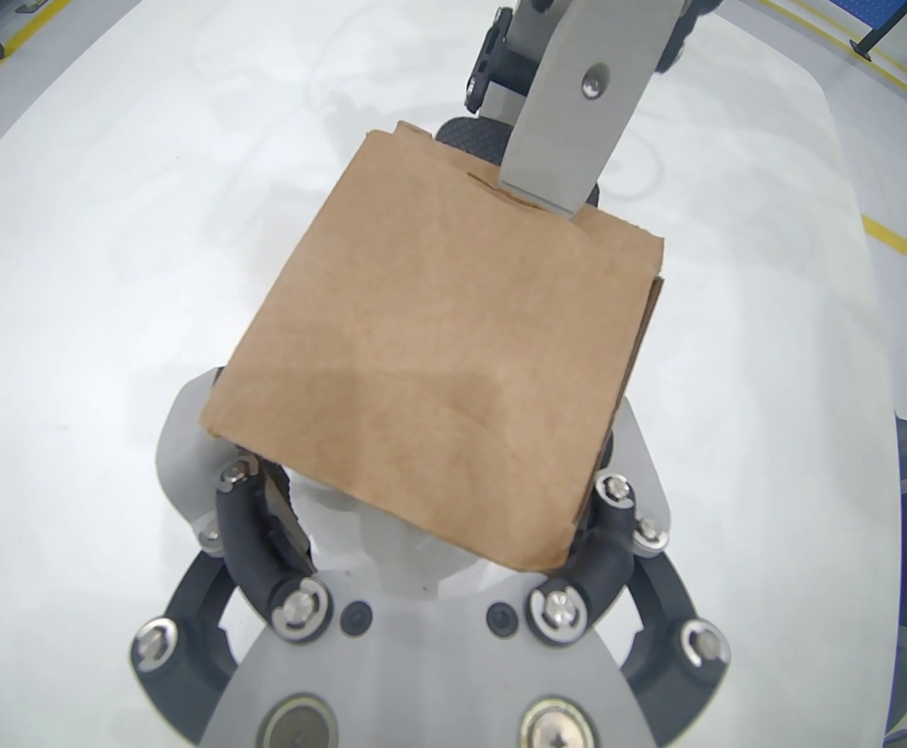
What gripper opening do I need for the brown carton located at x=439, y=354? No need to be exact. The brown carton located at x=439, y=354 measures 82 millimeters across.
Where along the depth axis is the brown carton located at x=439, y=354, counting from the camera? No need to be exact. In this image, the depth of the brown carton located at x=439, y=354 is roughly 75 millimeters.
